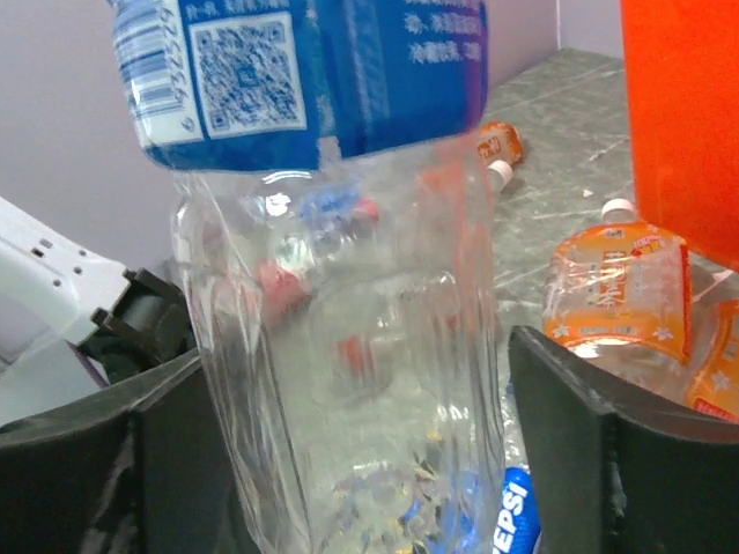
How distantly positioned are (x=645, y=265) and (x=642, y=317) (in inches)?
2.29

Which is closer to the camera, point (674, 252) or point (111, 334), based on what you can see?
point (674, 252)

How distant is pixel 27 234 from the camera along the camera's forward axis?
1.332ft

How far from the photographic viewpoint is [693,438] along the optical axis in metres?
0.059

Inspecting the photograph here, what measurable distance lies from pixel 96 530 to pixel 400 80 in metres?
0.078

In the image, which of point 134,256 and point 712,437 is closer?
point 712,437

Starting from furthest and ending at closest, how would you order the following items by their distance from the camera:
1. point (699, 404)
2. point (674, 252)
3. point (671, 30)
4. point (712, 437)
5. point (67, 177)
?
point (67, 177)
point (674, 252)
point (671, 30)
point (699, 404)
point (712, 437)

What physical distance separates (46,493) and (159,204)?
2.321 feet

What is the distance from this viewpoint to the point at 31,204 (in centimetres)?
64.7

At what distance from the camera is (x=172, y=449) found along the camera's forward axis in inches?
3.81

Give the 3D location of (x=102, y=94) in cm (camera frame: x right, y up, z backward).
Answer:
(-31.7, 21.8, -61.6)

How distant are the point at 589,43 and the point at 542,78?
10.7 cm

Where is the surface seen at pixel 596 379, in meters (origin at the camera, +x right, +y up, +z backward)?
(0.045, -0.020, -0.096)

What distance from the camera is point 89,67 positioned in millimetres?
597

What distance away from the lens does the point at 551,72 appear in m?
0.788

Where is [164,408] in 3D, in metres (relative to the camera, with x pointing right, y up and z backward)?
(-0.037, -0.024, -0.093)

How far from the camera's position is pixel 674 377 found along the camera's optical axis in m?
0.312

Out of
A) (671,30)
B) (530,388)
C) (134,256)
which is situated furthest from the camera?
(134,256)

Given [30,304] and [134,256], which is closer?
[30,304]

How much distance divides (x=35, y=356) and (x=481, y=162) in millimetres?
648

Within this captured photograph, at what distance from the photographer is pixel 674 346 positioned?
315mm

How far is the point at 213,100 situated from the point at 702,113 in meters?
0.405

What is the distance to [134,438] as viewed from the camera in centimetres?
8.4
